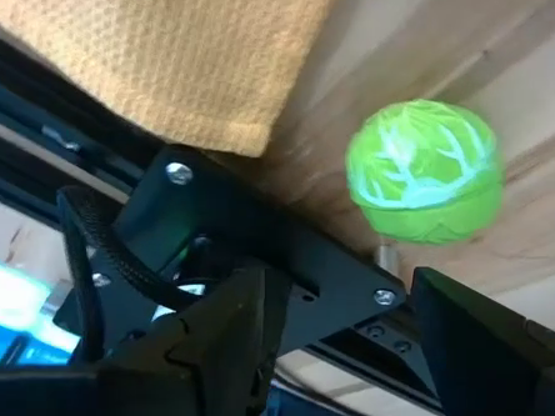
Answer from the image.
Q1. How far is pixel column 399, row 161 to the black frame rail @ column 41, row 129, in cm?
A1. 13.4

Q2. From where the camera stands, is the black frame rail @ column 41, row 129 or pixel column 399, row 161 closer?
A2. pixel column 399, row 161

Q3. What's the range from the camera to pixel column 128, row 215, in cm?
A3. 17.2

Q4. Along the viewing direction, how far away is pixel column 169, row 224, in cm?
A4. 17.0

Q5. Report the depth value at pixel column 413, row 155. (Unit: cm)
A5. 11.6

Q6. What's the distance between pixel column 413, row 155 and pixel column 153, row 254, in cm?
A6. 12.1

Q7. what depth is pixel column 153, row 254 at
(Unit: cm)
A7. 18.2

